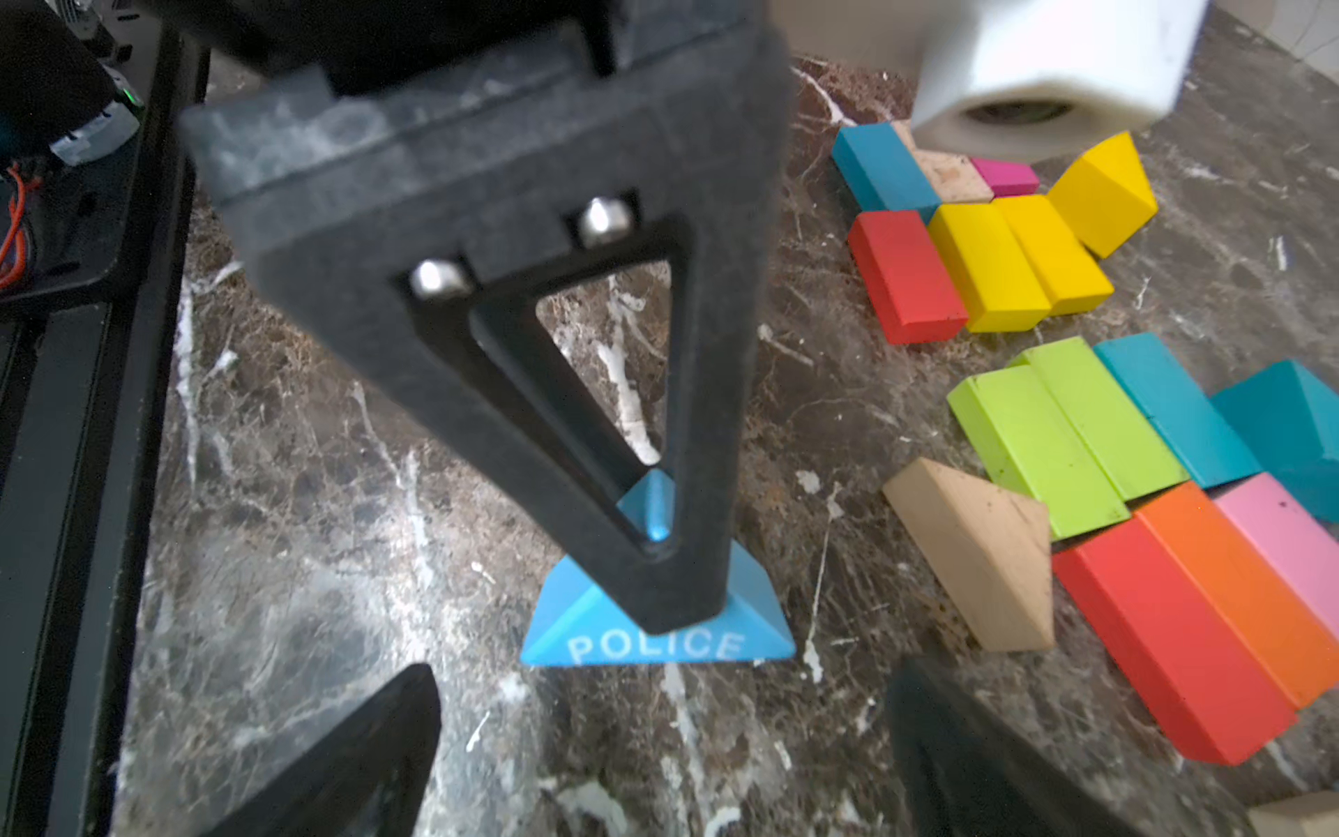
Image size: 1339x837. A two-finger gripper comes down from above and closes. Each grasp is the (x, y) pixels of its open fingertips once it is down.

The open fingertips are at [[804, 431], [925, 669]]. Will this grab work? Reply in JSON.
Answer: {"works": false, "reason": "misses"}

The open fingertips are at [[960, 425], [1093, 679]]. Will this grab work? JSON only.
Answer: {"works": false, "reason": "slips"}

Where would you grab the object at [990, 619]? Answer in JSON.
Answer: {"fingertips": [[881, 448], [1050, 665]]}

